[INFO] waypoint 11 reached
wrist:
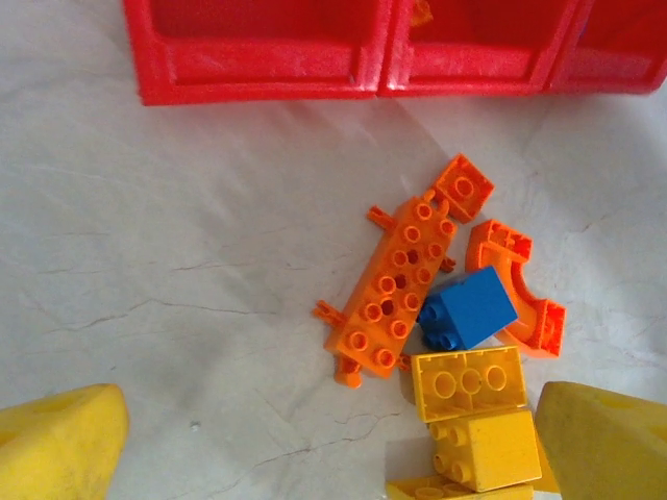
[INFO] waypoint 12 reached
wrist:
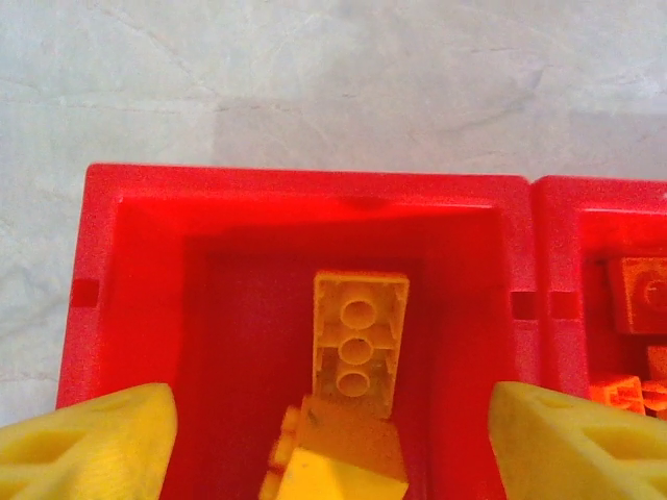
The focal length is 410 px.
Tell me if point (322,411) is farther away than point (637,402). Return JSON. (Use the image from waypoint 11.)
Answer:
{"answer": true}
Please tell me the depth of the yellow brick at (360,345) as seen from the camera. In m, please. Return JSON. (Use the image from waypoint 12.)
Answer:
{"answer_m": 0.148}
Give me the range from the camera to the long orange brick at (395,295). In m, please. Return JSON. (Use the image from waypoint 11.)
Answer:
{"answer_m": 0.211}
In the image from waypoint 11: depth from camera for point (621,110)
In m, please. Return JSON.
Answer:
{"answer_m": 0.338}
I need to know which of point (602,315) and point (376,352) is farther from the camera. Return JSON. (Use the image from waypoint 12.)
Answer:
{"answer": "point (602,315)"}
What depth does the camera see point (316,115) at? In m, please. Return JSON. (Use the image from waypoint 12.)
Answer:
{"answer_m": 0.194}
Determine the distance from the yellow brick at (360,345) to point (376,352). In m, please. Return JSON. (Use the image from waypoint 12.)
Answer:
{"answer_m": 0.008}
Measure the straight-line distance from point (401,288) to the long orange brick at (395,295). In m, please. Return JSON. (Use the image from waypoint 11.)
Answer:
{"answer_m": 0.008}
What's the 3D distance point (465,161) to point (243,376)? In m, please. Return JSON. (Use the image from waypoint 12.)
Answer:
{"answer_m": 0.139}
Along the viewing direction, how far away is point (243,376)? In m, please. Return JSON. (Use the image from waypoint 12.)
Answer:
{"answer_m": 0.171}
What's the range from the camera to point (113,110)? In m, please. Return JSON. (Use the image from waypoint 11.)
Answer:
{"answer_m": 0.203}
